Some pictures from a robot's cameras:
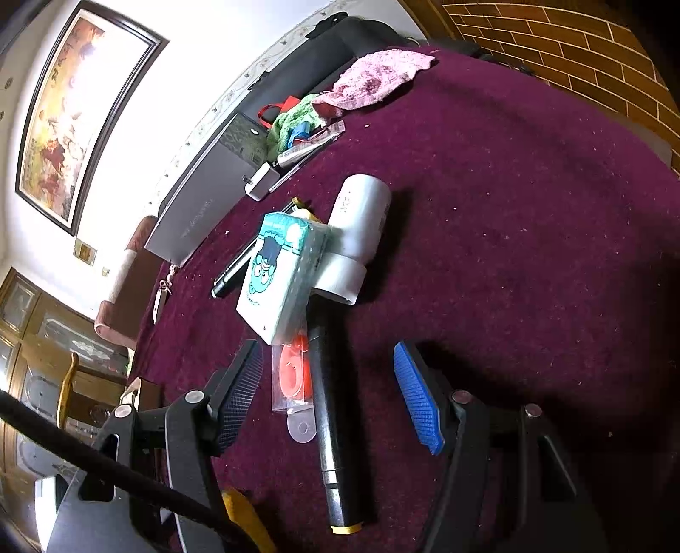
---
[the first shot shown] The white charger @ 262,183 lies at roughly 13.0 inches from the camera.
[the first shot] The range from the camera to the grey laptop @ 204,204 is 15.7 inches.
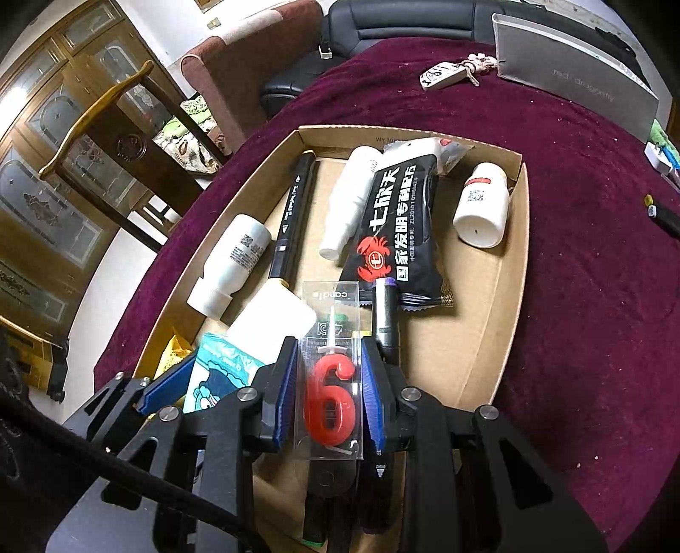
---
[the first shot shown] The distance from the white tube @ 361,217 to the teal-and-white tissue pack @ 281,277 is 2.3 inches.
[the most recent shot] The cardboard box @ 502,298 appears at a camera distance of 4.8 inches.
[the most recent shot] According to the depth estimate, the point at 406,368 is 5.4 inches from the camera.
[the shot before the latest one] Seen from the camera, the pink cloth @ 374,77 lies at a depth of 9.5 inches.
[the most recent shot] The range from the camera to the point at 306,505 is 4.2 inches.
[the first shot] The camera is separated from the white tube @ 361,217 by 5.9 inches.
